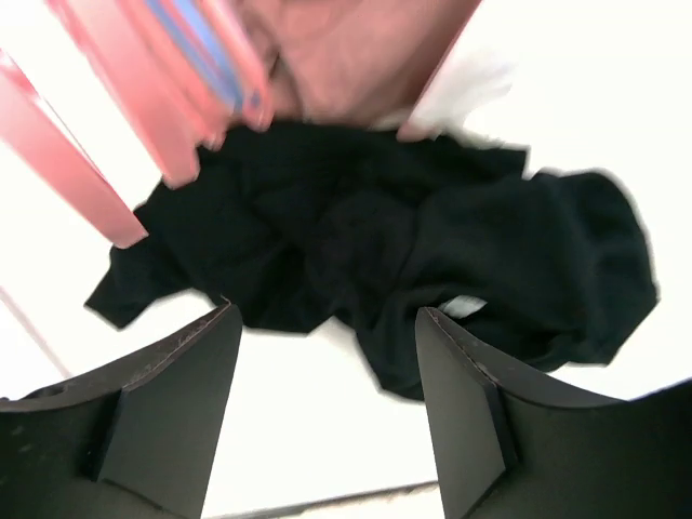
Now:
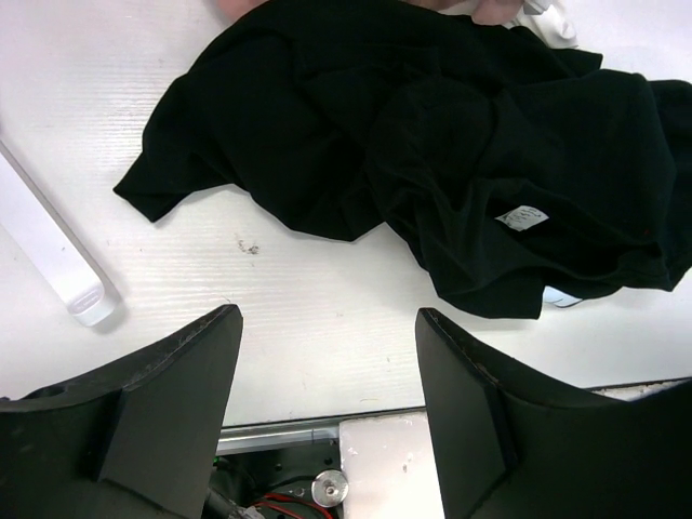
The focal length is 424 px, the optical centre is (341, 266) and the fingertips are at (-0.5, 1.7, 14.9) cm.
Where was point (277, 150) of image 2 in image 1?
[229, 260]
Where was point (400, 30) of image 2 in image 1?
[335, 149]
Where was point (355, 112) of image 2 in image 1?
[299, 223]
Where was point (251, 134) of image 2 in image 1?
[205, 248]
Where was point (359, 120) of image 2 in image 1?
[303, 229]
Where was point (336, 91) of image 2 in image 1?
[281, 206]
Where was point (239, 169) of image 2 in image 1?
[195, 278]
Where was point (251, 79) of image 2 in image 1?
[203, 202]
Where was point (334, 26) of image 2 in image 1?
[276, 151]
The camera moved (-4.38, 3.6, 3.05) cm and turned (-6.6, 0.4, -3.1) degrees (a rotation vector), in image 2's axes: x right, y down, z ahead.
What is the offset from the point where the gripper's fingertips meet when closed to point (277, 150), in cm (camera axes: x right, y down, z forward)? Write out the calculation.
Match in image 1: (229, 260)
Lens distortion: small
With the camera's turn undone = (229, 260) rotated by (6.6, -0.4, 3.1) degrees = (227, 205)
Disparity in y = 205 - 150 = 55 px
Pixels from centre = 205 - 266 = -61 px
Depth = (focal length * move down - pixels from centre * move ahead) / disparity = (424 * 3.6 - (-61) * 3.05) / 55 = (1526.4 - (-186.05)) / 55 = 1712.45 / 55 = 31.1 cm
Right of the camera = (x - centre x) * depth / focal length = (277 - 341) * 31.1 / 424 = -4.7 cm
Down from the camera = (y - centre y) * depth / focal length = (150 - 266) * 31.1 / 424 = -8.5 cm
From the fingertips = (right, down, depth) - fingertips = (-4.7, -8.5, 31.1) - (-0.5, 1.7, 14.9) = (-4.2, -10.2, 16.2) cm
Between the fingers? no
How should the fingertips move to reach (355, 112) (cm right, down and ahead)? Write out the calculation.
Match in image 1: (299, 223)
Lens distortion: small
With the camera's turn undone = (299, 223) rotated by (6.6, -0.4, 3.1) degrees = (299, 170)
Disparity in y = 170 - 112 = 58 px
Pixels from centre = 170 - 266 = -96 px
Depth = (focal length * move down - pixels from centre * move ahead) / disparity = (424 * 3.6 - (-96) * 3.05) / 58 = (1526.4 - (-292.8)) / 58 = 1819.2 / 58 = 31.4 cm
Right of the camera = (x - centre x) * depth / focal length = (355 - 341) * 31.4 / 424 = 1.0 cm
Down from the camera = (y - centre y) * depth / focal length = (112 - 266) * 31.4 / 424 = -11.4 cm
From the fingertips = (right, down, depth) - fingertips = (1.0, -11.4, 31.4) - (-0.5, 1.7, 14.9) = (1.5, -13.1, 16.5) cm
Between the fingers? no
